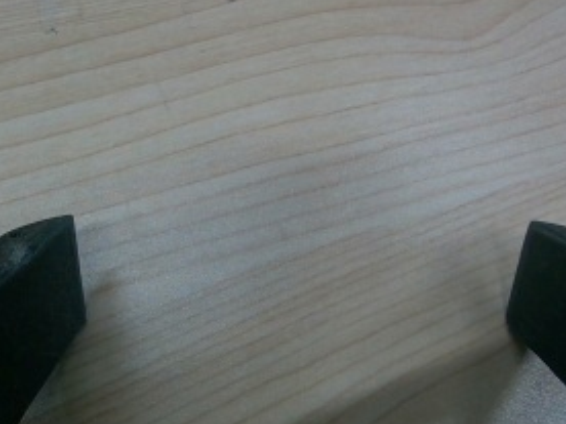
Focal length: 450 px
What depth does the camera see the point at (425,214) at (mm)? ~115 mm
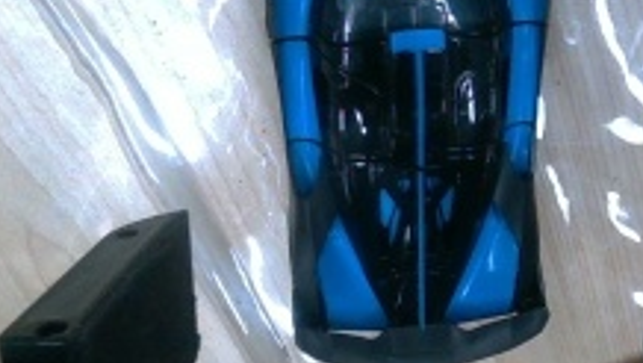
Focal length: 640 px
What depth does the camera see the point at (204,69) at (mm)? ~176 mm
